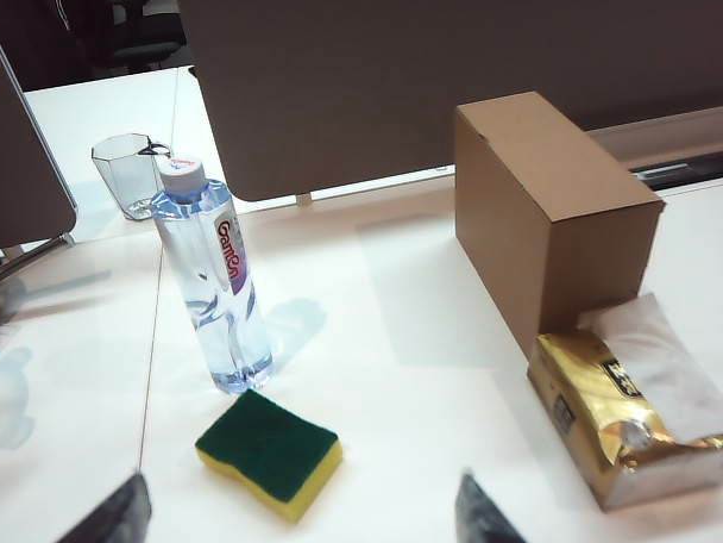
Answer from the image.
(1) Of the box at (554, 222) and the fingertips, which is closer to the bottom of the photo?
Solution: The fingertips
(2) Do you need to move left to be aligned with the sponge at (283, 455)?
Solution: Yes
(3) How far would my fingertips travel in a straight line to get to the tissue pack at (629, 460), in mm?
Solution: About 360 mm
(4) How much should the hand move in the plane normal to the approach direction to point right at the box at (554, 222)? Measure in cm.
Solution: Right: 15.9 cm; down: 8.3 cm
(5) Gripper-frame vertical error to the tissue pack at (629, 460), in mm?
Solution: Down: 216 mm
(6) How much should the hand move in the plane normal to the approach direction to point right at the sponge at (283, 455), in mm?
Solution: Left: 49 mm; down: 258 mm
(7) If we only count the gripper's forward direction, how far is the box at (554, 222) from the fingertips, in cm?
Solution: About 31.7 cm
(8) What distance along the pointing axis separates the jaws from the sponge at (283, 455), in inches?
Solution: About 9.8 in
